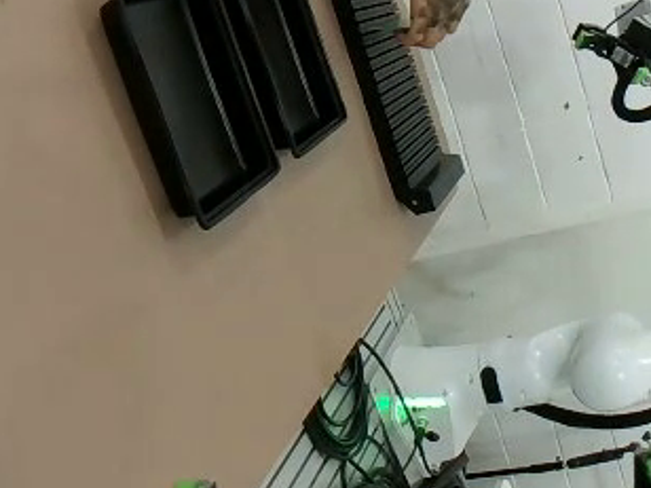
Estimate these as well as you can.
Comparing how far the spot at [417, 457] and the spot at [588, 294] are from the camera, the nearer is the spot at [417, 457].
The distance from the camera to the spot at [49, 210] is 457 millimetres.
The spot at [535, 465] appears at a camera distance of 2281 millimetres.
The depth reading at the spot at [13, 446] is 394 millimetres.
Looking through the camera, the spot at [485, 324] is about 2303 millimetres away.
